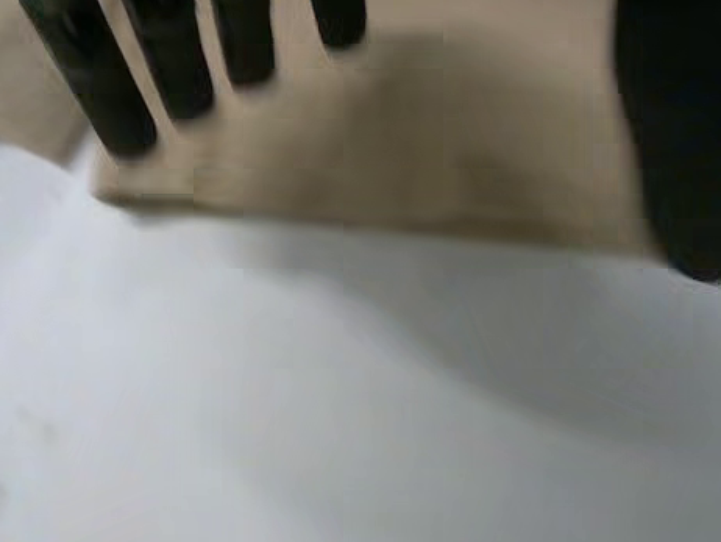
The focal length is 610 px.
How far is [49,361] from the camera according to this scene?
27.4 centimetres

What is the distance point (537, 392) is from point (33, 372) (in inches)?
8.95

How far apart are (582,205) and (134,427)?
0.18 metres

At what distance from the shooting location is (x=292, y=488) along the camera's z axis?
0.20 m

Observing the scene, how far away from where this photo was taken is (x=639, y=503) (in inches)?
5.84

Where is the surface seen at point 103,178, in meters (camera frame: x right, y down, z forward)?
(-0.120, -0.043, 0.281)

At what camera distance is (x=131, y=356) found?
24.8 cm

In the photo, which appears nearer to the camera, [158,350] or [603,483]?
[603,483]

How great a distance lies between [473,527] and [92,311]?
7.41 inches

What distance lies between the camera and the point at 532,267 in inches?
6.96

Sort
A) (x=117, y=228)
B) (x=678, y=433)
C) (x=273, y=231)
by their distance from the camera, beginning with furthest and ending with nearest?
(x=117, y=228), (x=273, y=231), (x=678, y=433)

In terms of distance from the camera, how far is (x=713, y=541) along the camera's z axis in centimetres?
14.0

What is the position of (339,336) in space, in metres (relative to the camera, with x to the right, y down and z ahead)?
(-0.007, 0.021, 0.202)

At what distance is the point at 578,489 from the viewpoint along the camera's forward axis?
15.5cm

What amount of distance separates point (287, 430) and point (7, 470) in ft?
0.50

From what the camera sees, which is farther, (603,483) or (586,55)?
(586,55)

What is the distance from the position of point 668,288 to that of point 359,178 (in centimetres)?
10.5

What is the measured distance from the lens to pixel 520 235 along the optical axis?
0.598 feet

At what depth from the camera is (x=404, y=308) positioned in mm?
192

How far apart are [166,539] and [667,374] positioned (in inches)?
6.68

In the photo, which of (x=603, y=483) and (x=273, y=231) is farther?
(x=273, y=231)

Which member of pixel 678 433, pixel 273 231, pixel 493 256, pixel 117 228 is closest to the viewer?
pixel 678 433

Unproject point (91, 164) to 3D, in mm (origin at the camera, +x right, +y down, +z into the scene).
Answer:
(-136, -54, 303)
